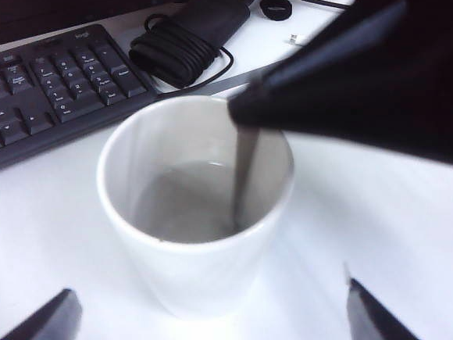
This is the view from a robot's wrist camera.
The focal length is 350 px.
Is the keyboard located at (51,82) left or right of the robot hand?
Answer:
In the photo, the keyboard located at (51,82) is found to the left of the gripper.
Along the gripper's forward direction, how far do the fingertips have left to the keyboard located at (51,82)?
Answer:
The keyboard located at (51,82) lies ahead of the gripper tips, along the gripper axis, by 23.8 cm.
Along the gripper's pointing direction, would the spoon located at (243,177) lie beyond a 7.7 cm advance? Write 1 for yes and 0 for no.
Answer:
1
Measure the sideways offset of the spoon located at (243,177) from the jaws.
Answer:
Seen from the wrist camera, the spoon located at (243,177) is offset from the fingertips by 0.8 cm right.
